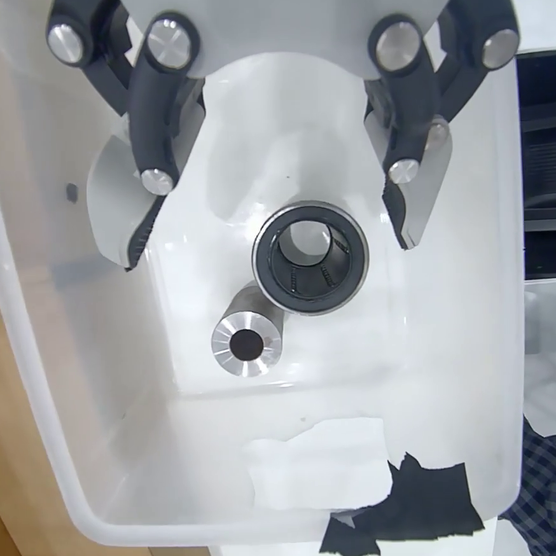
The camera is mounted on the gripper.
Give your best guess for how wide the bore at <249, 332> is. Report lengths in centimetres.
1.8 cm
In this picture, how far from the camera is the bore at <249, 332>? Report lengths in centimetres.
16.1 cm
